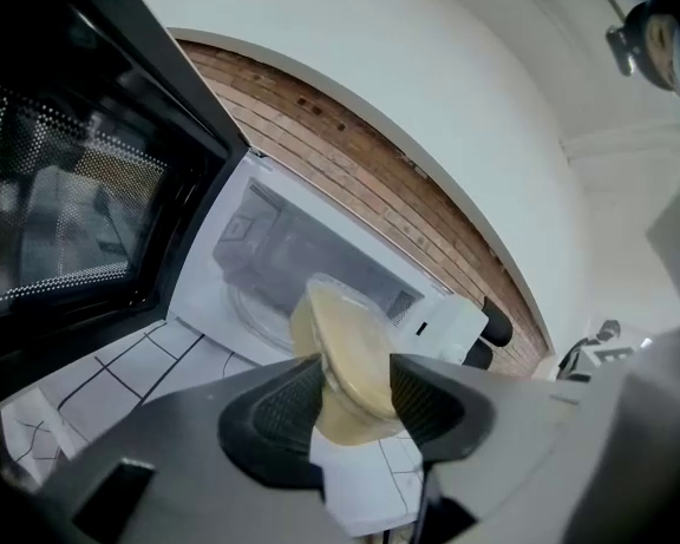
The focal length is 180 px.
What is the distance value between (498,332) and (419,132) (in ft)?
3.15

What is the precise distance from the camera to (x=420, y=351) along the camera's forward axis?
242 mm

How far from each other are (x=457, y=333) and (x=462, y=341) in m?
0.02

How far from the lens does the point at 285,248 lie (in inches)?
18.06

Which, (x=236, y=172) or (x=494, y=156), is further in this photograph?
(x=494, y=156)

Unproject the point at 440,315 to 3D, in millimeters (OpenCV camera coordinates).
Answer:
(153, 68, 244)

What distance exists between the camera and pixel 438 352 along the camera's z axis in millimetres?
230

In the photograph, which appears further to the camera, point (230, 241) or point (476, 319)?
point (230, 241)

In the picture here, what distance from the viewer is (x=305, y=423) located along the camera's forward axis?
9.0 centimetres

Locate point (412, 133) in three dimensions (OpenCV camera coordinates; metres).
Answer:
(0.248, -0.483, 0.496)

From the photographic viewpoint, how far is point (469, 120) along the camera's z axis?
1.661ft

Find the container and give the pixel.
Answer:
(346, 364)

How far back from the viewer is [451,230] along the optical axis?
73.9 cm

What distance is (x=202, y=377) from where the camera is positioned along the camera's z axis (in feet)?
0.56

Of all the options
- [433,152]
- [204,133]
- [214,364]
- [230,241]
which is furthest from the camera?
[433,152]

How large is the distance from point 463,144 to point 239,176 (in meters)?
0.81

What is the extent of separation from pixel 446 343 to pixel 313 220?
0.842ft

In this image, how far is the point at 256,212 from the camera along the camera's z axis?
0.34 metres
